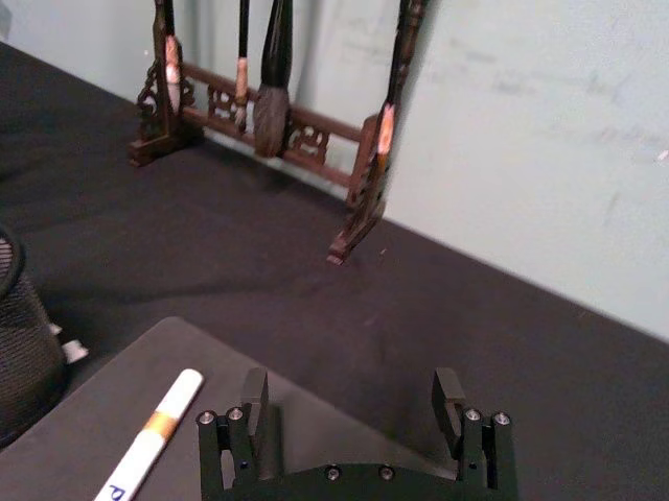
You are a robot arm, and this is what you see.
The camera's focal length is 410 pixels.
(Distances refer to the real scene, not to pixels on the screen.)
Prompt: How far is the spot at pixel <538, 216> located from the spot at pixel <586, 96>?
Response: 10.3 cm

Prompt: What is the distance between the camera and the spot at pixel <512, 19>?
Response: It's roughly 30.0 cm from the lens.

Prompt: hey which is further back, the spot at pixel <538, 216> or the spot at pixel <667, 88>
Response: I'd go with the spot at pixel <538, 216>.

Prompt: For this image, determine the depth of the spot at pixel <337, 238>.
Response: Estimated at 37.3 cm.

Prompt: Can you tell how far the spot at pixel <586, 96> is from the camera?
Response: The depth is 30.0 cm.

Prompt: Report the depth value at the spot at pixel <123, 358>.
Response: Around 26.9 cm.

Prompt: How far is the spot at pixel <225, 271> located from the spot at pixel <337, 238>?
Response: My estimate is 10.2 cm.

